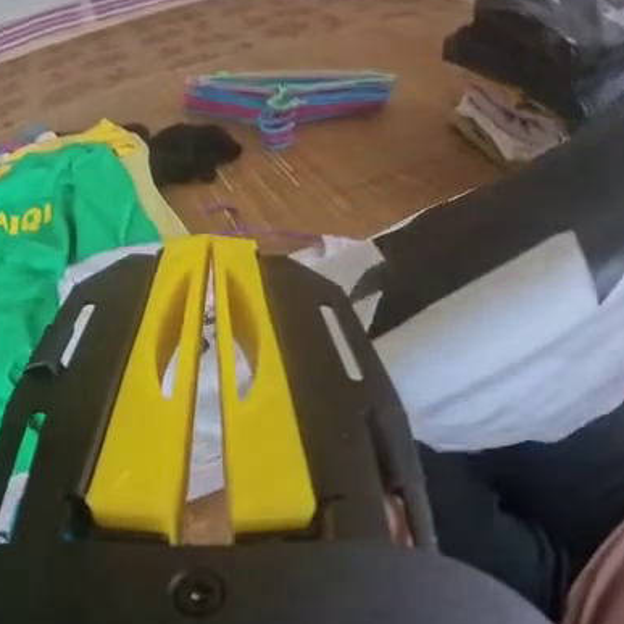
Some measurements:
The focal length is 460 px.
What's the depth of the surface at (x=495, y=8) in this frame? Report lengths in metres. About 0.76 metres.
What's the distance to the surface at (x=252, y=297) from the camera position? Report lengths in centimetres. About 10 centimetres.
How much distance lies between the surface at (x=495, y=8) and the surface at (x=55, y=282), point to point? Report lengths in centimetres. About 97 centimetres.
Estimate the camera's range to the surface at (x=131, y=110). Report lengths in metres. About 1.25 metres.
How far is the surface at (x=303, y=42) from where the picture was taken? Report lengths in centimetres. About 157 centimetres.
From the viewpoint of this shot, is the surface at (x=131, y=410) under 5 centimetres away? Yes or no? No.
